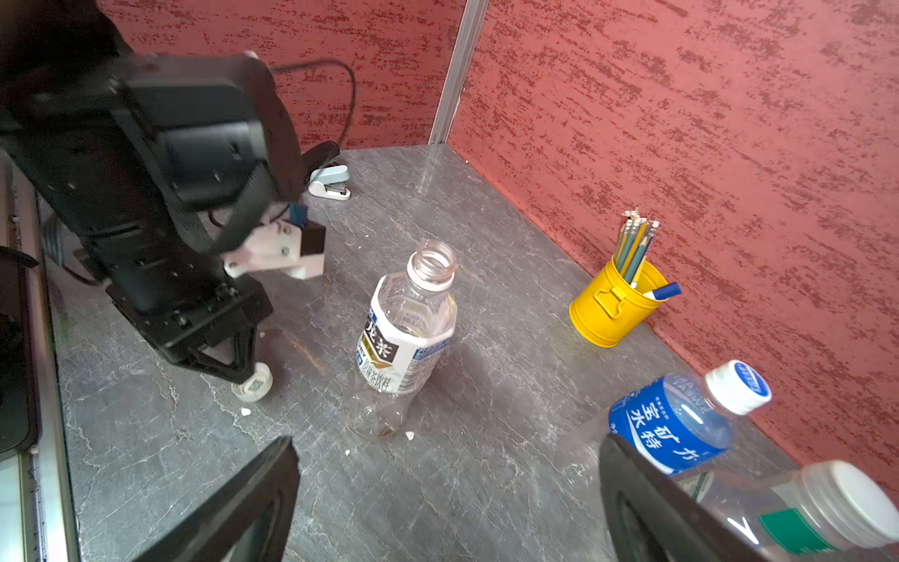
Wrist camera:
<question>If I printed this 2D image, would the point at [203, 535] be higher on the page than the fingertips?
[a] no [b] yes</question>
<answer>[a] no</answer>
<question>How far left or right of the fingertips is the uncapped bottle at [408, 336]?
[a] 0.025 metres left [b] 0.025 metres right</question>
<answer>[a] 0.025 metres left</answer>
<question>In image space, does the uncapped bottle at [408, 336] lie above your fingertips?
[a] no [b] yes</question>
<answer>[b] yes</answer>
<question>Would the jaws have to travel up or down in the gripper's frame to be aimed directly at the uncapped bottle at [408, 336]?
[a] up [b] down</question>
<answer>[b] down</answer>
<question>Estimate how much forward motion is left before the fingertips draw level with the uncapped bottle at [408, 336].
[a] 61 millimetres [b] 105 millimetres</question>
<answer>[b] 105 millimetres</answer>
